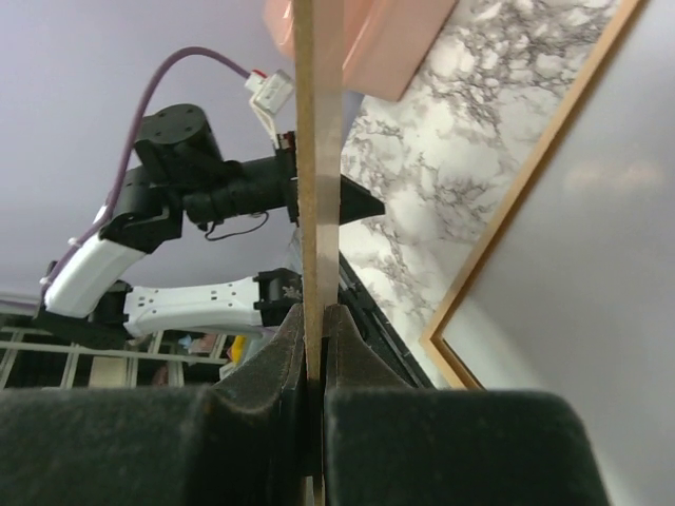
(1) Estimate the distance that separates the surface at x=266, y=109 and the surface at x=616, y=310.
A. 0.741 metres B. 0.359 metres
Solution: B
(2) Give the range difference of the surface at x=189, y=309 relative to the surface at x=266, y=109.
A. 0.198 metres B. 0.386 metres C. 0.755 metres
Solution: A
(3) Distance from camera: which is greater, the surface at x=412, y=196 or the surface at x=616, y=310?
A. the surface at x=412, y=196 B. the surface at x=616, y=310
Solution: A
(4) The surface at x=451, y=54 is how far from the camera?
A. 0.152 metres B. 0.297 metres C. 0.578 metres D. 1.125 metres
Solution: C
(5) Compute the depth of the surface at x=455, y=167 in camera coordinates.
A. 0.531 metres B. 0.769 metres
Solution: A
